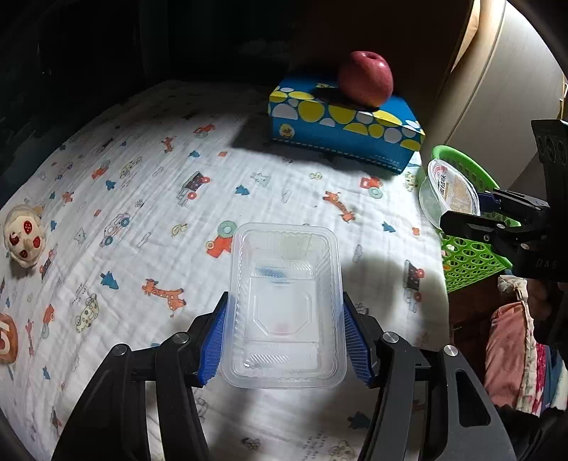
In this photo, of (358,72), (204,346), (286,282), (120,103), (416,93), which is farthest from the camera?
(120,103)

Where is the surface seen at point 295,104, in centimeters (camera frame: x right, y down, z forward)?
(1.7, -18.1, 24.9)

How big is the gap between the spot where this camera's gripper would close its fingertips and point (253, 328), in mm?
29

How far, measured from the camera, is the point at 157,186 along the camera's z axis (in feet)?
0.829

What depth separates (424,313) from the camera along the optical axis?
190mm

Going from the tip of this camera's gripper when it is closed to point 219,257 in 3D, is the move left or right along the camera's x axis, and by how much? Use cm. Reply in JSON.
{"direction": "left", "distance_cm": 6.3}

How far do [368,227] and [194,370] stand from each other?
0.765ft

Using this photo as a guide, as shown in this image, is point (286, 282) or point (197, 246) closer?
point (286, 282)

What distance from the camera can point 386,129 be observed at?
24.4 cm

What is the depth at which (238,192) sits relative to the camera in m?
0.256

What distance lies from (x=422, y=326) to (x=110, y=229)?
0.379m

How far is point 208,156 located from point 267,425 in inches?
13.01

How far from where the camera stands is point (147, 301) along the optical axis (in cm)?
17.7

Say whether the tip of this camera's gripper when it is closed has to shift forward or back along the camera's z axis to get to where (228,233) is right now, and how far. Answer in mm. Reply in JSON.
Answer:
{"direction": "forward", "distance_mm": 95}

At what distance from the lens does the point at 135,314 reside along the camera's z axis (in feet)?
0.550

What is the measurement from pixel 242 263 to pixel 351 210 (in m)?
0.176

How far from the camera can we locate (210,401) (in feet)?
0.456

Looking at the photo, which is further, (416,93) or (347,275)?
(416,93)

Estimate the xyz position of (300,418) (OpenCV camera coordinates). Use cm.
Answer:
(1.5, 14.8, 13.8)

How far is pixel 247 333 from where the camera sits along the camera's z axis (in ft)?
0.353

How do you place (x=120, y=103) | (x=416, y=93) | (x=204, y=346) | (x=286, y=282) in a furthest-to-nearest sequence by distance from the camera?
(x=120, y=103) > (x=416, y=93) > (x=286, y=282) > (x=204, y=346)

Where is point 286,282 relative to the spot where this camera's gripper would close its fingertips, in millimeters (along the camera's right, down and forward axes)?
(2, -11, -6)

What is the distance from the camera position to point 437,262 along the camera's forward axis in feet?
0.735

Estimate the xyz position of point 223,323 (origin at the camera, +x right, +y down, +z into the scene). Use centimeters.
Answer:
(-2.8, 3.8, 9.4)

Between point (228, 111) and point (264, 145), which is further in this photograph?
point (228, 111)

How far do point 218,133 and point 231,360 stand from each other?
0.341m

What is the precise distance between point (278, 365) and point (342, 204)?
0.685ft
